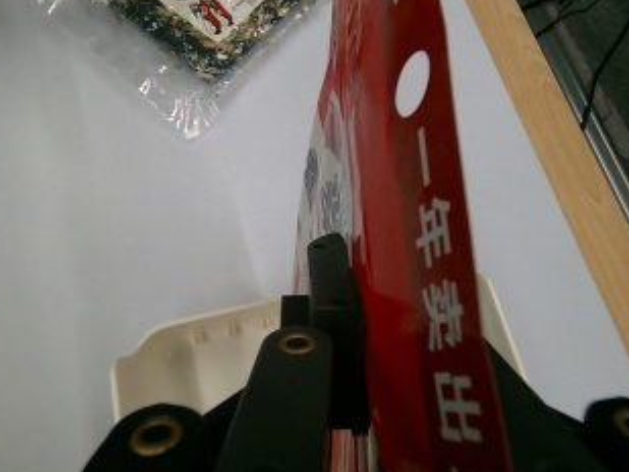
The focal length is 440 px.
> What's the camera's distance to the tray seen at <184, 350> in mm? Number only.
327
> I'd like the distance from the camera to the spot at pixel <159, 182>. (Unit: mm) Number only.
371
> Distance between the tray seen at <184, 350> and the red packet seen at <408, 198> please
(Unit: mm) Number only.
299
> So which is further, the spot at pixel <511, 261> or the red packet seen at <408, 198>?
spot at pixel <511, 261>
> Which one's nearer, the spot at pixel <15, 51> or the spot at pixel <3, 263>?
spot at pixel <3, 263>
